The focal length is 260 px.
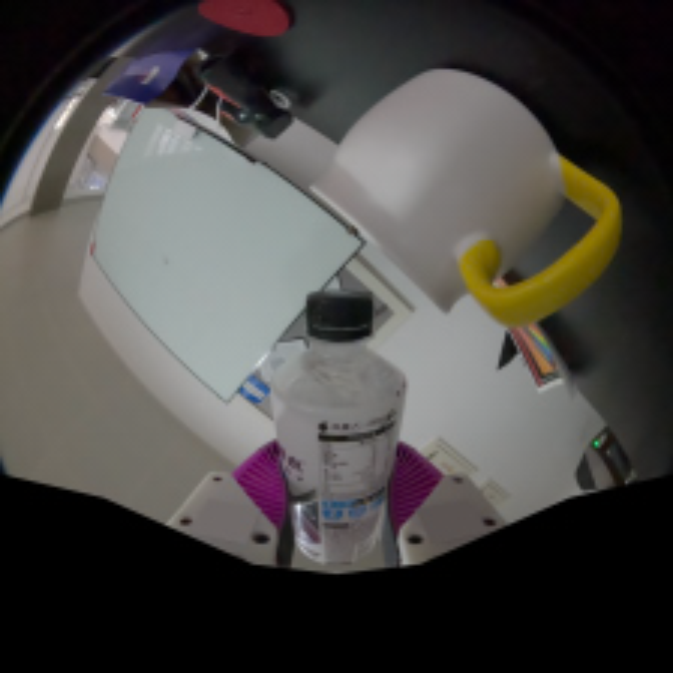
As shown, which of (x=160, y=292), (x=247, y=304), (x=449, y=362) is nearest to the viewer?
(x=247, y=304)

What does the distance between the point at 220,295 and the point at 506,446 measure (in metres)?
1.883

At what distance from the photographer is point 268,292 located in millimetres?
783

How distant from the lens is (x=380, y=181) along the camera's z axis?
6.7 cm

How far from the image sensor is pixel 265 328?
2.769 ft

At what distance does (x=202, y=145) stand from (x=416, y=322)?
3.752ft

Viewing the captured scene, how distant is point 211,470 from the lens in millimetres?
1627

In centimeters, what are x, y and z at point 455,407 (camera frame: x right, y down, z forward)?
(65.9, 39.9, 132.5)

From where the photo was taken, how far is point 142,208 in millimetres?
726

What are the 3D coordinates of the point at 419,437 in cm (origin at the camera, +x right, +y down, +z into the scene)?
(48.9, 60.4, 143.0)

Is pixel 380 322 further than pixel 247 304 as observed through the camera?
Yes

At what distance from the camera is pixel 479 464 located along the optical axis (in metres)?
1.480

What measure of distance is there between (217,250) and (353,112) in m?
0.700

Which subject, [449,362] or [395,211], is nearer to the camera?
[395,211]

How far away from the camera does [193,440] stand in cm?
167.3

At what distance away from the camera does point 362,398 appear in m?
0.092

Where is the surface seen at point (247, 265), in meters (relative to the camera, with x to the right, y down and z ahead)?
(-0.274, -0.214, 0.757)

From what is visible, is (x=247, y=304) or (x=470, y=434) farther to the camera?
(x=470, y=434)

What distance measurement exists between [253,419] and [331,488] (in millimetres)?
1591

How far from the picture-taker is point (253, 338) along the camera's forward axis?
872 mm

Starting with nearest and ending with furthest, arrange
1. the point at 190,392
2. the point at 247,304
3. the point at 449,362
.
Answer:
the point at 247,304 < the point at 449,362 < the point at 190,392

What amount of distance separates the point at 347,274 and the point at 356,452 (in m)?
1.077

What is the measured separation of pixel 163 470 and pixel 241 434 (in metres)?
0.676
